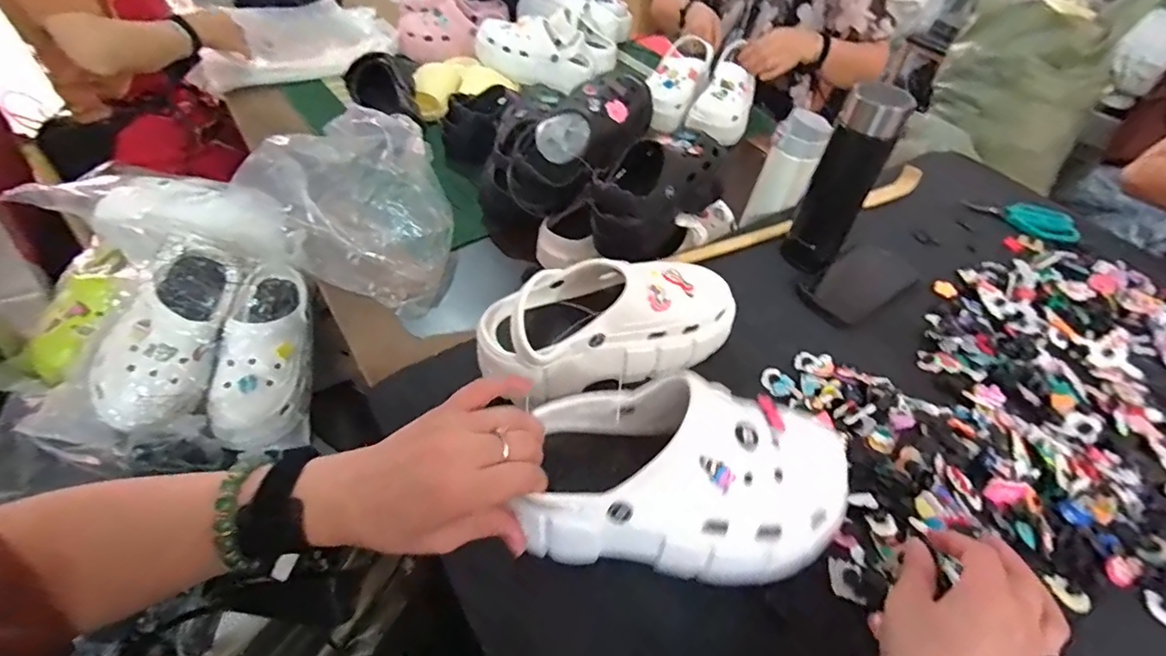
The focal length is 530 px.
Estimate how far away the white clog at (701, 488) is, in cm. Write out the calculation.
Edge pixels: (532, 413), (847, 458)
Real span across the view ≈ 22.0 cm
Span in the image = √((847 - 532)² + (458 - 413)²) = 318 px
Depth = focal length × real span / span in the image = 530 × 22.0 / 318 = 36.7 cm
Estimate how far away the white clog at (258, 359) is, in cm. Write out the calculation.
Edge pixels: (267, 266), (254, 451)
Real span across the view ≈ 25.7 cm
Span in the image = √((267 - 254)² + (451 - 266)²) = 185 px
Depth = focal length × real span / span in the image = 530 × 25.7 / 185 = 73.6 cm
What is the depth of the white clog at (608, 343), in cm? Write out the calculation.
Edge pixels: (475, 351), (732, 291)
Real span across the view ≈ 25.2 cm
Span in the image = √((732 - 475)² + (351 - 291)²) = 264 px
Depth = focal length × real span / span in the image = 530 × 25.2 / 264 = 50.6 cm
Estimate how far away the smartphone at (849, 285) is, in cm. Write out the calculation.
Edge pixels: (817, 313), (898, 254)
Real span across the view ≈ 12.3 cm
Span in the image = √((898 - 817)² + (313 - 254)²) = 100 px
Depth = focal length × real span / span in the image = 530 × 12.3 / 100 = 65.2 cm
